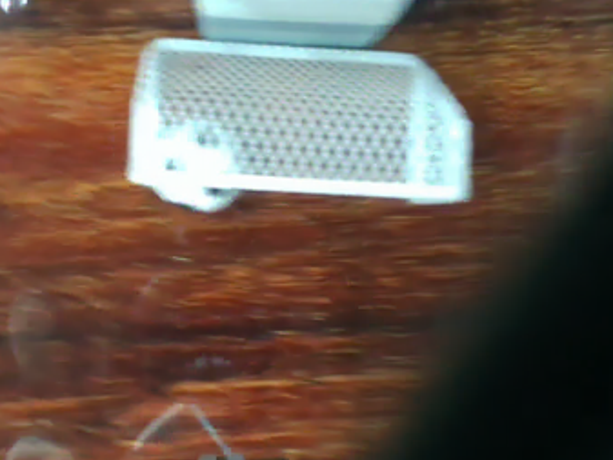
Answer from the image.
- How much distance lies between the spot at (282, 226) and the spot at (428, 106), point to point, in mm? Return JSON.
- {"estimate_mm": 76}
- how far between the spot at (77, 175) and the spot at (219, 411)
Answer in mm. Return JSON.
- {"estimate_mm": 113}
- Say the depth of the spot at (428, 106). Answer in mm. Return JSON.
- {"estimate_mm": 314}
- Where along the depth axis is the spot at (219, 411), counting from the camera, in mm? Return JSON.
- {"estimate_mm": 336}
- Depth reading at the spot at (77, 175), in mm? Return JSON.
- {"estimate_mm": 328}
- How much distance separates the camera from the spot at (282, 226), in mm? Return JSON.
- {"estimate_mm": 340}
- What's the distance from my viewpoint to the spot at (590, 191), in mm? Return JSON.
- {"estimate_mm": 357}
